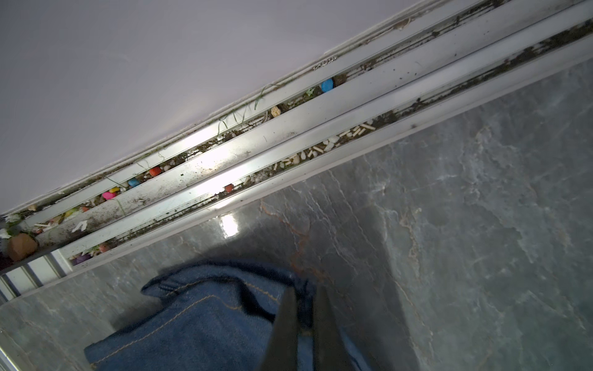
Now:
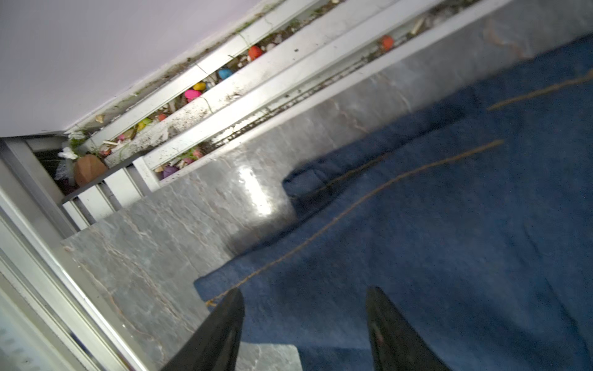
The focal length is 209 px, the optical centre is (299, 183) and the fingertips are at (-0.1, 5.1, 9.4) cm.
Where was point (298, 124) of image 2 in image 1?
[158, 246]
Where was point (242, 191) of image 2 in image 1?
[125, 285]
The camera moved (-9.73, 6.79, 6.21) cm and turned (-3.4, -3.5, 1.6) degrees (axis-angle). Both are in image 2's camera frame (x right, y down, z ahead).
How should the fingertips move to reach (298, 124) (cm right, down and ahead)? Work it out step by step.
Same point in image 1: (158, 246)
Lens distortion: small
Corrected for the turn = (158, 246) rotated by (3.4, 3.5, -1.6) degrees = (179, 234)
Shift in x = 179 - 298 = -119 px
Pixels from centre = 179 - 299 = -120 px
Depth = (focal length · move right - pixels from centre · move ahead) / shift = (209 · (-9.73) - (-120) · 6.21) / (-119) = (-2033.57 - (-745.2)) / (-119) = -1288.37 / (-119) = 10.8 cm
Right of the camera ≈ 0.0 cm
Down from the camera ≈ -2.9 cm
From the fingertips = (right, down, depth) - fingertips = (0.0, -2.9, 10.8) - (-0.1, 5.1, 9.4) = (0.1, -8.0, 1.4) cm
If I closed now, would that point be between the fingertips? no
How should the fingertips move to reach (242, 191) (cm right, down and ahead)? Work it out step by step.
Same point in image 1: (125, 285)
Lens distortion: small
Corrected for the turn = (125, 285) rotated by (3.4, 3.5, -1.6) degrees = (152, 270)
Shift in x = 152 - 242 = -90 px
Pixels from centre = 152 - 299 = -147 px
Depth = (focal length · move right - pixels from centre · move ahead) / shift = (209 · (-9.73) - (-147) · 6.21) / (-90) = (-2033.57 - (-912.87)) / (-90) = -1120.7 / (-90) = 12.5 cm
Right of the camera = (x - centre x) · depth / focal length = (242 - 299) · 12.5 / 209 = -3.4 cm
Down from the camera = (y - centre y) · depth / focal length = (191 - 183) · 12.5 / 209 = 0.5 cm
From the fingertips = (right, down, depth) - fingertips = (-3.4, 0.5, 12.5) - (-0.1, 5.1, 9.4) = (-3.3, -4.6, 3.1) cm
If I closed now, would that point be between the fingertips? no
